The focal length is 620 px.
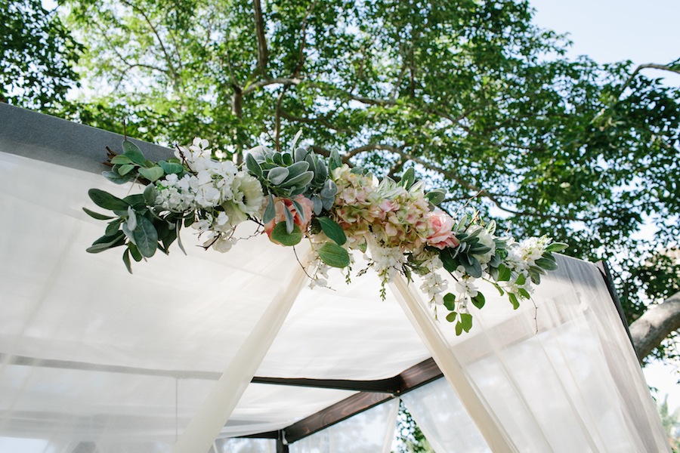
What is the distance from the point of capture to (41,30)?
5117mm

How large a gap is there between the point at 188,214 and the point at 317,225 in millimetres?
332

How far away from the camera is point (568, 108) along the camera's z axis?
21.3ft

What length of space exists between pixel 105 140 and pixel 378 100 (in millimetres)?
5215

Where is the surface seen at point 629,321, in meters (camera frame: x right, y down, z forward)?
(2.74, 0.90, 5.92)

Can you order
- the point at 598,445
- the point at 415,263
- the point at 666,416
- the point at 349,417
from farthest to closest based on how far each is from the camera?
1. the point at 666,416
2. the point at 349,417
3. the point at 598,445
4. the point at 415,263

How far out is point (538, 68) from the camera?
6527 millimetres

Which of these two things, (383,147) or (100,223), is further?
(383,147)

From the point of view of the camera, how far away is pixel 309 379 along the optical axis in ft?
10.9

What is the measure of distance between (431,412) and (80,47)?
4.02 m

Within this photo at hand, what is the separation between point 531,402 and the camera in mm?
2053

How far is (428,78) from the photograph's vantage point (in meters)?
6.18

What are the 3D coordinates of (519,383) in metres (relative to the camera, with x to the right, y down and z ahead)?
(0.59, 0.52, 2.05)

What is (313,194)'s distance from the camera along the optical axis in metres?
1.48

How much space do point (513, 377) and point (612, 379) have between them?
0.59 m

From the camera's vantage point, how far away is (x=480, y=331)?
2.02 m

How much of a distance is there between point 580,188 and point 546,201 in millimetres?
343

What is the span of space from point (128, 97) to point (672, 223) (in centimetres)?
622

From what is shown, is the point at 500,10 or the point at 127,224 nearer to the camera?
the point at 127,224

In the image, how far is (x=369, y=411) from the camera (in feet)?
13.6

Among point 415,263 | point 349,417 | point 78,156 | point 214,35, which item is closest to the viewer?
point 78,156

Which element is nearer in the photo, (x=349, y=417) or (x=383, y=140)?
(x=349, y=417)

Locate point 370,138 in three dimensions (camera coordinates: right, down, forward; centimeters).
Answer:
(32, -93, 657)
